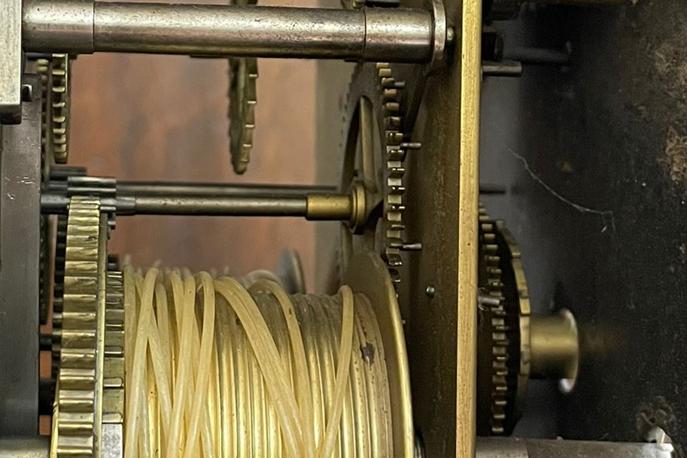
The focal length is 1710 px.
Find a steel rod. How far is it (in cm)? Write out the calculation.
Pixel: (234, 31)
Opposite edges: (25, 24), (444, 34)
Apparent size = √((444 - 25)² + (34 - 24)²) = 419 px
Real size ≈ 5.4 cm
Depth = focal length × real size / apparent size = 1710 × 5.4 / 419 = 22.0 cm
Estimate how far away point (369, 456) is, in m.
0.218
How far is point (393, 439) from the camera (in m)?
0.217
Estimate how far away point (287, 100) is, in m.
0.507
